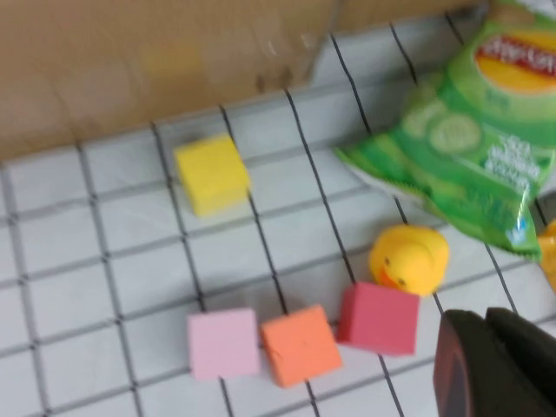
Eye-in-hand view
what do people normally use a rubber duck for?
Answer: it's a toy, usually for playing with in the bath.
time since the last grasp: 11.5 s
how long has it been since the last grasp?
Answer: 11.5 seconds
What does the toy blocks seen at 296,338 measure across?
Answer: Around 1.6 inches
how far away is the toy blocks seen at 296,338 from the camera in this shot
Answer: Around 11.9 inches
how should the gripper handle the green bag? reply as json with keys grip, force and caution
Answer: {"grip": "pinch a fold or a sealed edge", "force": "light", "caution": "don't squeeze the middle, it could crush what's inside or pop the bag"}
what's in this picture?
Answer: a few colorful blocks, a small yellow rubber duck and a green snack bag sit on a white surface with a dark grid, with a brown cardboard-like surface along the top and part of a dark gripper in the corner.
